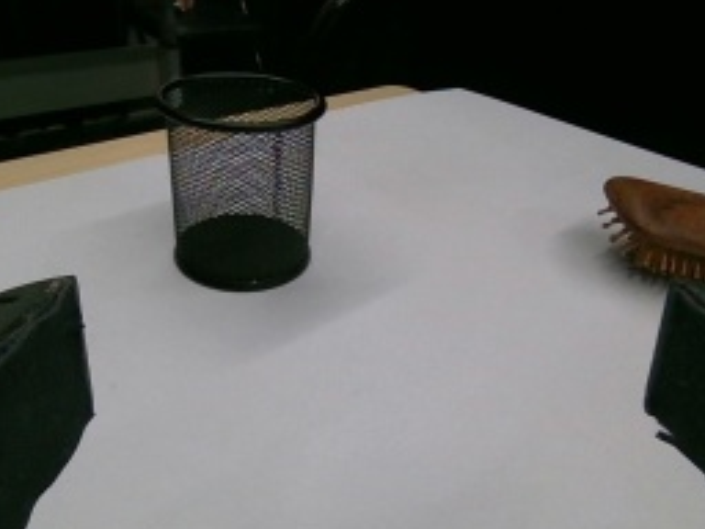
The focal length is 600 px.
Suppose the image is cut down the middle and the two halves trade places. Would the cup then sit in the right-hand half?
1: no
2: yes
2: yes
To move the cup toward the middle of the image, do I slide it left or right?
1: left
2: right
2: right
